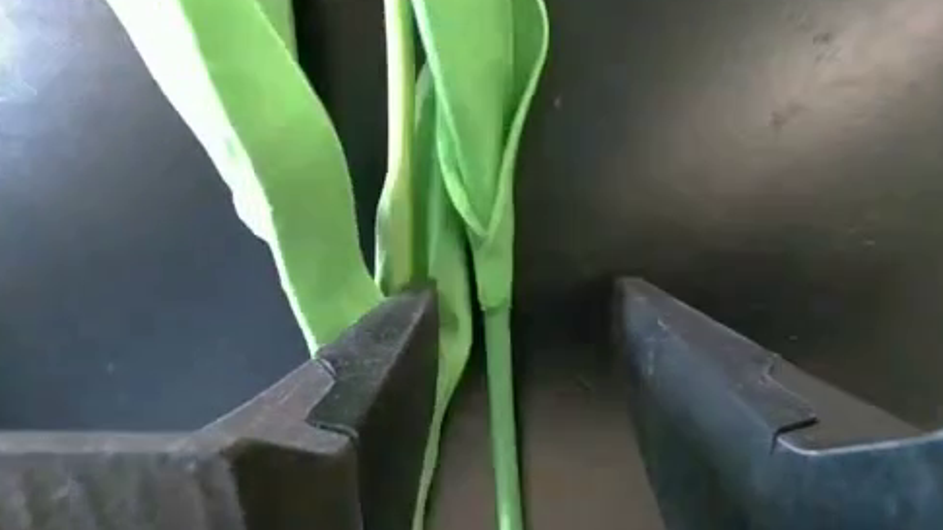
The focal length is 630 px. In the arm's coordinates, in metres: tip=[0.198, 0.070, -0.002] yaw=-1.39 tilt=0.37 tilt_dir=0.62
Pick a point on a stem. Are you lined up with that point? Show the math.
Stem: at (495, 315)
Going straight down, the gripper lands at: (536, 306)
Error right in the image ≈ -0.006 m
Error up in the image ≈ -0.002 m
Image right, in the arm's axes = (cos(yaw), sin(yaw)) = (cos(-1.39), sin(-1.39)) = (0.180, -0.984)
Image up, in the arm's axes = (-sin(yaw), cos(yaw)) = (0.984, 0.180)
Move = error right × image right + error up × image up = -0.006 × (0.180, -0.984) + (-0.002) × (0.984, 0.180) = (-0.003, 0.006) m
Target = tip + move = (0.198, 0.070) + (-0.003, 0.006) = (0.195, 0.076) m
Distance to move = √((-0.003)² + 0.006²) = 0.007 m
Lined up (within 0.02 m)? 0.007 < 0.02, so yes
